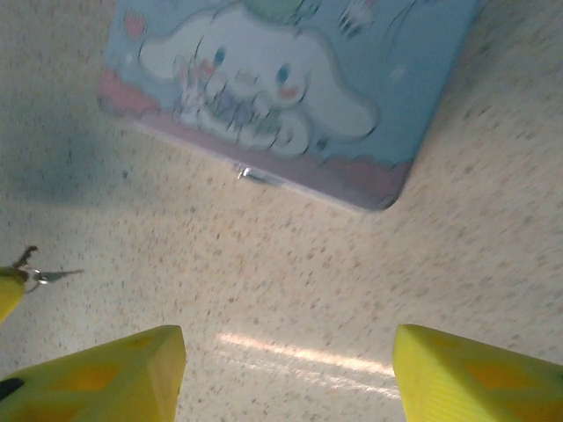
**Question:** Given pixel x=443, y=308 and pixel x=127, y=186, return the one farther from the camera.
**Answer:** pixel x=127, y=186

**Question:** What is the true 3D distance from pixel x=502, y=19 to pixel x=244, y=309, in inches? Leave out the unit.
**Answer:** 9.5

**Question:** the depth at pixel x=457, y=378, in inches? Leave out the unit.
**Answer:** 2.5

